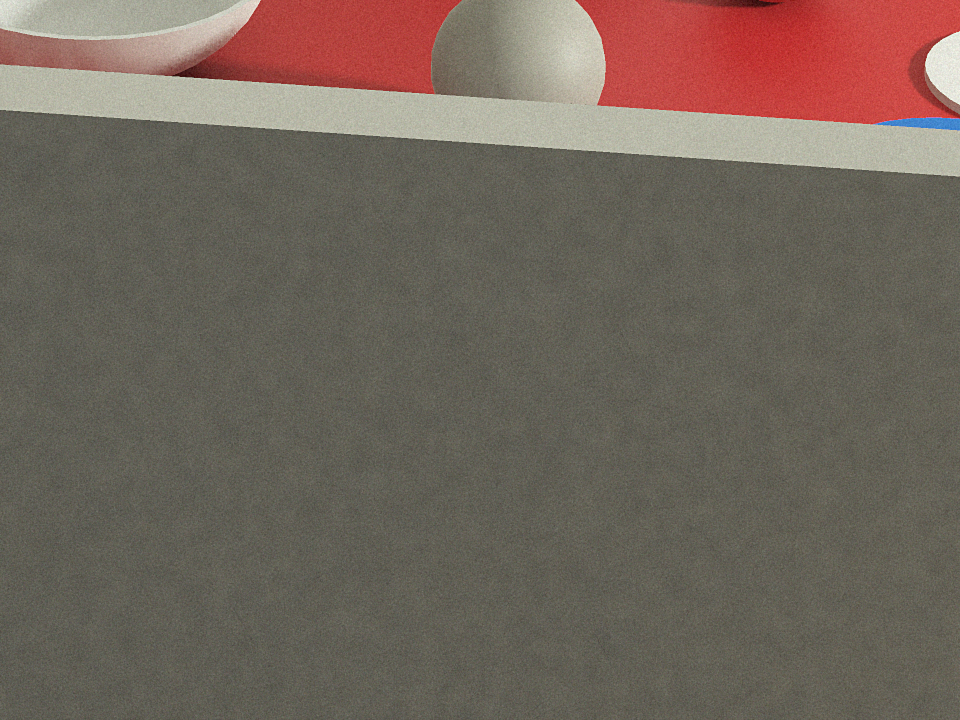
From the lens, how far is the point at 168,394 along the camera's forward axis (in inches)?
25.56

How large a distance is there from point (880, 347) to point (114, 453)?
169 mm

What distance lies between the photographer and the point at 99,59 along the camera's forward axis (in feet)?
3.74

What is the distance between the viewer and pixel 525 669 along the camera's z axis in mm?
682

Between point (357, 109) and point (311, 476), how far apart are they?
87 millimetres

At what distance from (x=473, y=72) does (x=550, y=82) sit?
0.03 metres

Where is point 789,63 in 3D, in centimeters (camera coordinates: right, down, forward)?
(12.7, -12.1, 122.4)

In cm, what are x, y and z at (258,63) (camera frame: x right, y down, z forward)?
(-8.9, -12.0, 120.7)

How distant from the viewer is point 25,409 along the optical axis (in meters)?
0.66

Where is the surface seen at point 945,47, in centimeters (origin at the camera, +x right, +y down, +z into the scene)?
(19.2, -12.9, 123.2)

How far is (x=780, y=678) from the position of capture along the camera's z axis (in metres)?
0.68

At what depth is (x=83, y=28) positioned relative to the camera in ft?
4.00

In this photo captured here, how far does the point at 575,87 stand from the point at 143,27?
0.21 meters

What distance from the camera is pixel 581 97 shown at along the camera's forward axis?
44.07 inches

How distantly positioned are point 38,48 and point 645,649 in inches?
21.13

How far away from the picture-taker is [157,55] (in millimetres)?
1146

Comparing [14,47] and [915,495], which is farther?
[14,47]

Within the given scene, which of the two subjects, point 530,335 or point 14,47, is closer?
point 530,335

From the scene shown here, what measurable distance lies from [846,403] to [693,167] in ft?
0.21

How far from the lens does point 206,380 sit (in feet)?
2.12

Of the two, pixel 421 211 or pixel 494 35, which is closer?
pixel 421 211
